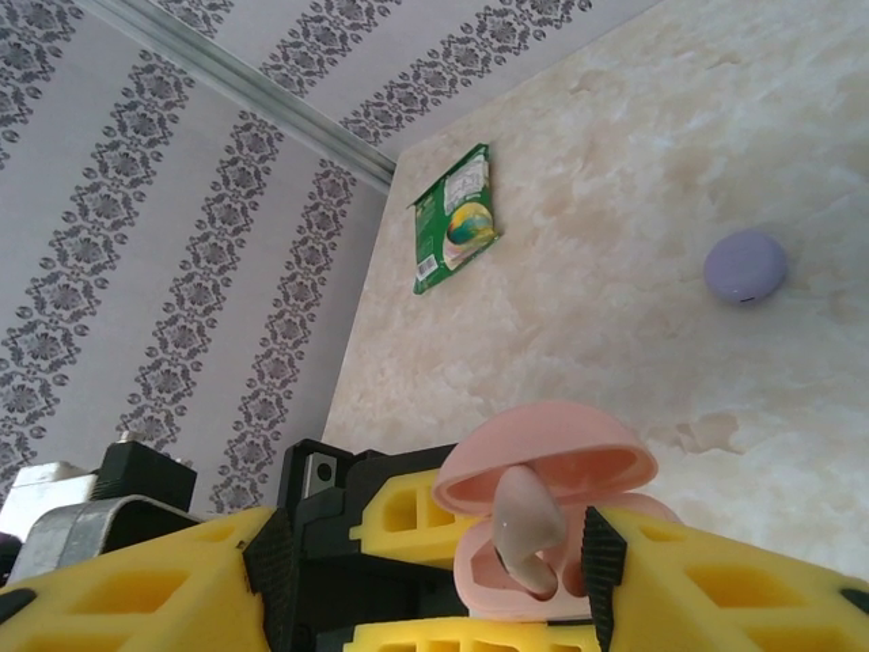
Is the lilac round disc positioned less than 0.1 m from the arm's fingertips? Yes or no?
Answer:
no
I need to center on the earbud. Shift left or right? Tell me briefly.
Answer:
It's right for the earbud.
